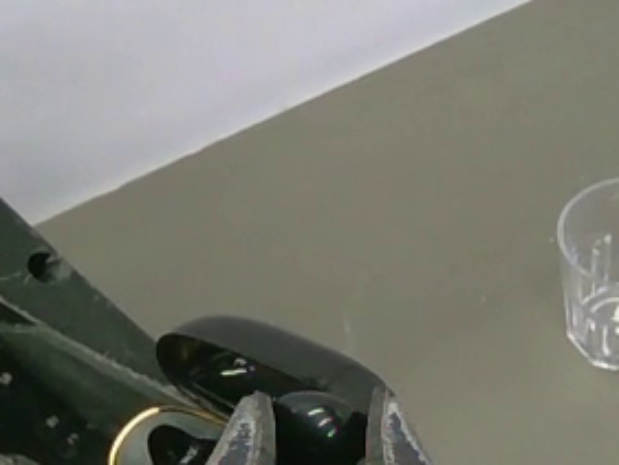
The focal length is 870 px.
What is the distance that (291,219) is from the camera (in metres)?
0.644

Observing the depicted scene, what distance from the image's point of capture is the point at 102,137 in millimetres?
743

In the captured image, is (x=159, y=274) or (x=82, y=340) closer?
(x=82, y=340)

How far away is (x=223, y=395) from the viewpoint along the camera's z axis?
16.8 cm

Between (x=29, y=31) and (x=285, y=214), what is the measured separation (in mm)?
233

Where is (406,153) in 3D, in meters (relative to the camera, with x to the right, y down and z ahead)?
(0.075, -0.060, 0.671)

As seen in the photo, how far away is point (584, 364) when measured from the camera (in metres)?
0.512

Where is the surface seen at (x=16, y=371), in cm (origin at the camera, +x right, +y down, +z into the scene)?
(-7.2, 3.4, 21.3)

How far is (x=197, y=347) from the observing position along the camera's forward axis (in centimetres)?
16.7

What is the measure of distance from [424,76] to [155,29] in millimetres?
221

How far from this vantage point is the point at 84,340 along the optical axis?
0.187 meters

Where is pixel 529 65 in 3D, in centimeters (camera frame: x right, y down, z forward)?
(18.2, -13.8, 71.8)

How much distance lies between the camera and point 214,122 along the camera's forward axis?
782 mm

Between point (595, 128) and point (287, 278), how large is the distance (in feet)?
0.857

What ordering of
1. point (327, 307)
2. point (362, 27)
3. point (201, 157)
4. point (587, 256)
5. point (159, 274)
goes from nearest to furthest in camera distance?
point (587, 256) → point (327, 307) → point (159, 274) → point (201, 157) → point (362, 27)

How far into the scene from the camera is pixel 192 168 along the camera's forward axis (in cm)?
70.5

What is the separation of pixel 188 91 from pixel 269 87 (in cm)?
7.5

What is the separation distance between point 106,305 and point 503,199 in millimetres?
465

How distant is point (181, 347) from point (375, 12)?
25.82 inches

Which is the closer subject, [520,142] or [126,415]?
[126,415]

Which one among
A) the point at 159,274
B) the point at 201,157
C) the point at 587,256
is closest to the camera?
the point at 587,256

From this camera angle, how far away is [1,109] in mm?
690

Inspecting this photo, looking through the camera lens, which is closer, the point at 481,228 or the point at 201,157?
the point at 481,228
